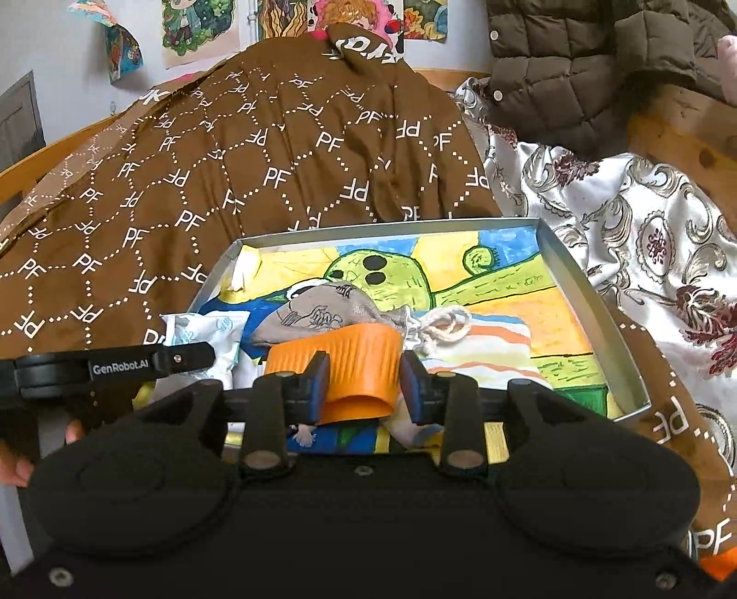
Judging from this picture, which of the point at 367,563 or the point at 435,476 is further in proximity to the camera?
the point at 435,476

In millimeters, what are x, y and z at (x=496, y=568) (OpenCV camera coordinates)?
(16, 36, 33)

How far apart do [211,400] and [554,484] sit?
79 millimetres

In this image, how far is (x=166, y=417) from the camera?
0.07m

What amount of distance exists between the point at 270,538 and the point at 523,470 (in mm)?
44

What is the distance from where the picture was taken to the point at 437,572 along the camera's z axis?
3.4cm

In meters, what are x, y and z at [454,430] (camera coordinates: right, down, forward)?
(0.018, 0.028, 0.070)

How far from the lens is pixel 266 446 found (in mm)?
63

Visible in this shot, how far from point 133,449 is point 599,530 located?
83mm

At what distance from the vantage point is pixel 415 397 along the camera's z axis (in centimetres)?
10.2

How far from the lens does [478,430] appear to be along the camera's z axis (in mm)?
69

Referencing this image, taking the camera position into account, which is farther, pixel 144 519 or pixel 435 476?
pixel 435 476

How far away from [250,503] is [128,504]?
0.071 feet

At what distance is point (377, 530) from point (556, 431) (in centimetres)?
4.3

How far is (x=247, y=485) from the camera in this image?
0.05m

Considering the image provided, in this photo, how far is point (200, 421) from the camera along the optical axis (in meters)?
0.07

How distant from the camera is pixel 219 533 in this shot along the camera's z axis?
3.8 cm

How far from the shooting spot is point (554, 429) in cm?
6.2

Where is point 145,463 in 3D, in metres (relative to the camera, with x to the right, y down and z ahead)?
(-0.042, 0.030, 0.047)
